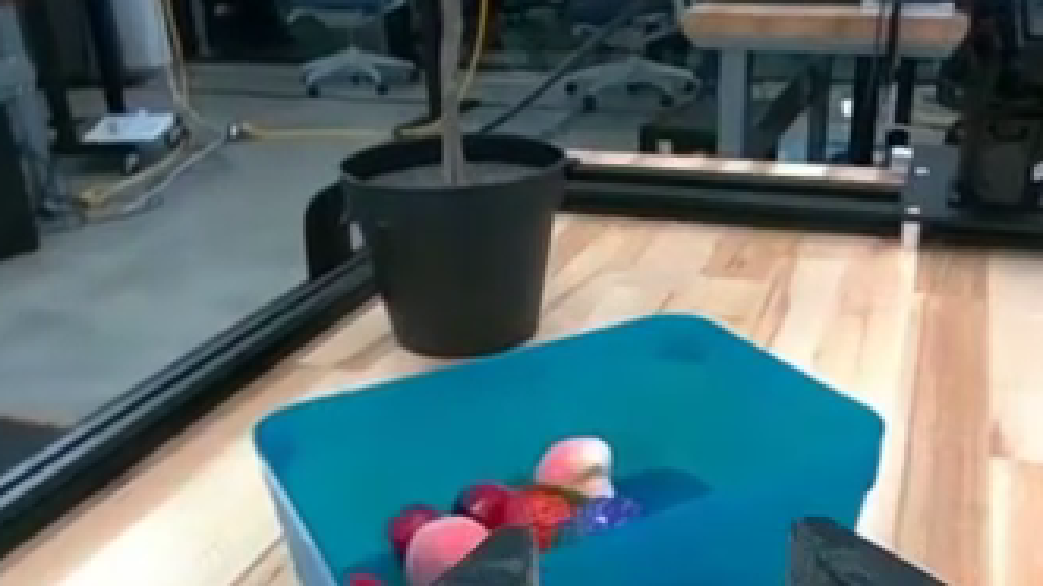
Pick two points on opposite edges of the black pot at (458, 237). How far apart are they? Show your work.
True size ≈ 9.5 cm
Edges: (371, 251), (550, 243)
Size in the image = √((550 - 371)² + (251 - 243)²) = 179 px
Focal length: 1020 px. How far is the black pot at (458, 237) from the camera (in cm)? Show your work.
Depth = focal length · true size / size in the image = 1020 · 9.5 / 179 = 54.1 cm
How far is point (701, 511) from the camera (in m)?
0.30
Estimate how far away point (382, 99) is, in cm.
543.8
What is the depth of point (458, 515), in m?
0.39
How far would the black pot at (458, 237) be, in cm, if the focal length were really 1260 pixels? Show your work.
Depth = focal length · true size / size in the image = 1260 · 9.5 / 179 = 66.9 cm
